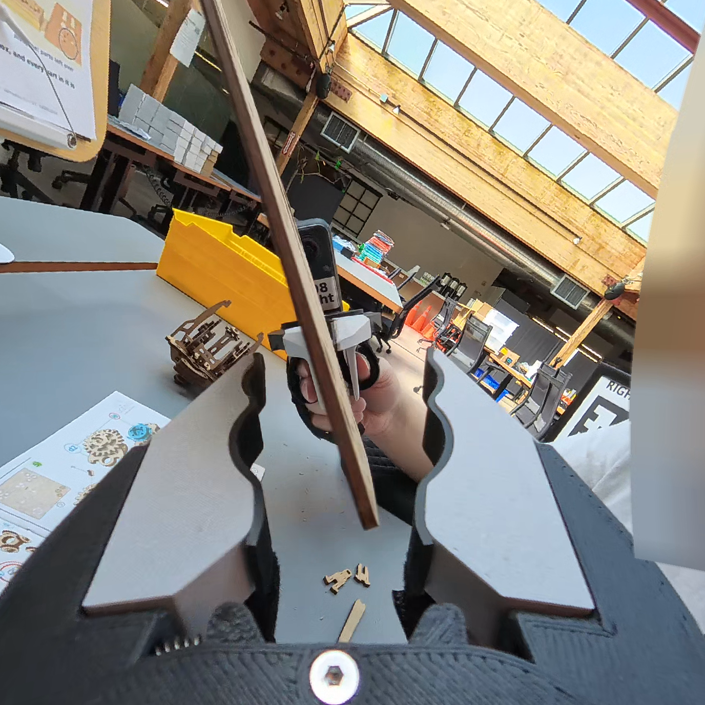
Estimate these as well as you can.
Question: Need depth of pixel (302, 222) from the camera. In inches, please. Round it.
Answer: around 14 in

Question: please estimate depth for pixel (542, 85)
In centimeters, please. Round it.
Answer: around 395 cm

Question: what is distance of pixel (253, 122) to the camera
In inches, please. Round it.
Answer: around 4 in

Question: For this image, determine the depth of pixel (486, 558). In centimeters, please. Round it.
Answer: around 6 cm

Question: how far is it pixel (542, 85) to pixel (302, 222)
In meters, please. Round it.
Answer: around 4.55 m

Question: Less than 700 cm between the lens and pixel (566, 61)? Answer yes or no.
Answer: yes

